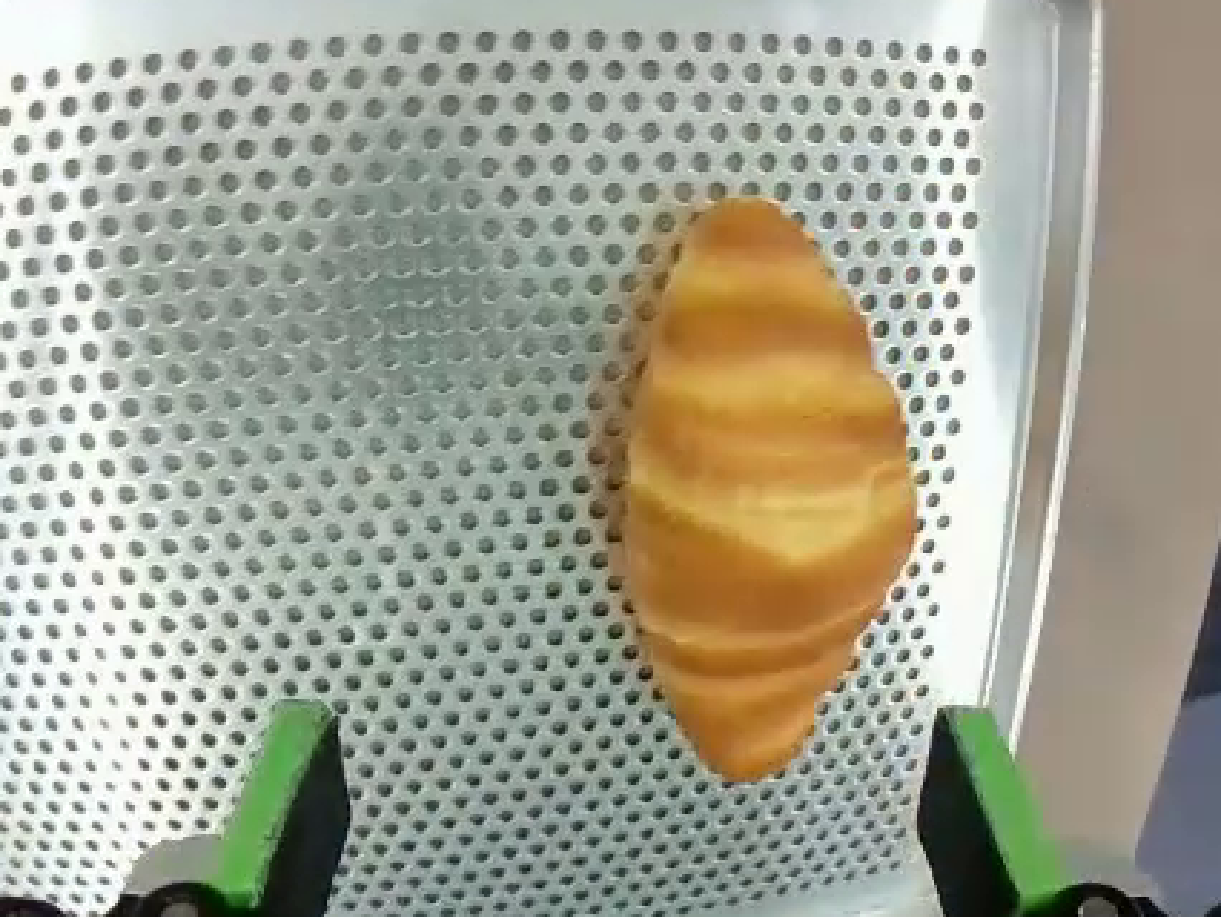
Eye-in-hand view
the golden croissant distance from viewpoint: 212 mm.
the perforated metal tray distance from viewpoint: 218 mm.
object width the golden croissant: 64 mm.
